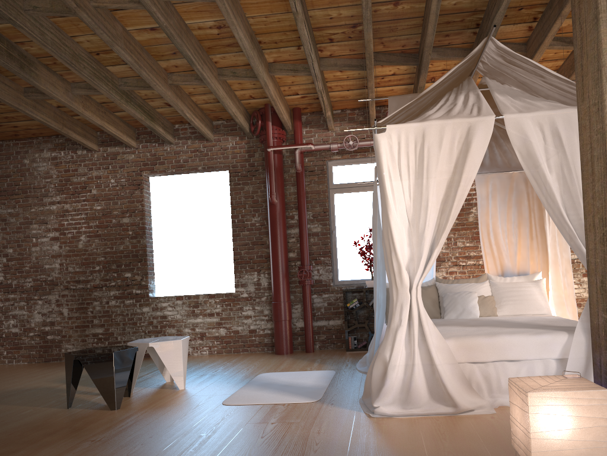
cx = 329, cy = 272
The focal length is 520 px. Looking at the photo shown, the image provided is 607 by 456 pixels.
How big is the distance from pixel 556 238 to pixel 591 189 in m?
3.35

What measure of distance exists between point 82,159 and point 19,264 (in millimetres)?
1843

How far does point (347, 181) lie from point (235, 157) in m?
1.65

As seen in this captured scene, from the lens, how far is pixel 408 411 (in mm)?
3662

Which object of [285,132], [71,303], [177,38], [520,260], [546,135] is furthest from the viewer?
[71,303]

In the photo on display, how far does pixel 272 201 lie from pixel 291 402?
3465 millimetres

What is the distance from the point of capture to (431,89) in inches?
157

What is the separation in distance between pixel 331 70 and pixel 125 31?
85.2 inches

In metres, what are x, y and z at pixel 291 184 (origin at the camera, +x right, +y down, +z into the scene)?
(-0.54, -1.26, 7.46)

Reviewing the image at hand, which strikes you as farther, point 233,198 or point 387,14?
point 233,198

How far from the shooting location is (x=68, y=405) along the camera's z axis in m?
4.54

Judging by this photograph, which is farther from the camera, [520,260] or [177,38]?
[520,260]

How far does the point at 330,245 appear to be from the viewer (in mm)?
7459

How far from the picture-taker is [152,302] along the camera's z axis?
7.66 meters

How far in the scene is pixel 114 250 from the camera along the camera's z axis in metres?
7.72

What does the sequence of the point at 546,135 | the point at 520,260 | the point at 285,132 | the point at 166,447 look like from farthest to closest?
the point at 285,132 > the point at 520,260 > the point at 546,135 > the point at 166,447

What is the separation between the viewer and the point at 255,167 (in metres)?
7.52

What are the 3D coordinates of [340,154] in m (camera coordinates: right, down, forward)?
(0.15, -1.68, 7.40)

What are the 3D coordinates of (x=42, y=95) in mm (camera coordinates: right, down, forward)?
(-3408, -2103, 6188)

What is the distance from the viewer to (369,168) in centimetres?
745

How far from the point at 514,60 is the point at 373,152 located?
355 cm

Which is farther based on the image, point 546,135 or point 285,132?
point 285,132

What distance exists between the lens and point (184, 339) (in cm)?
525
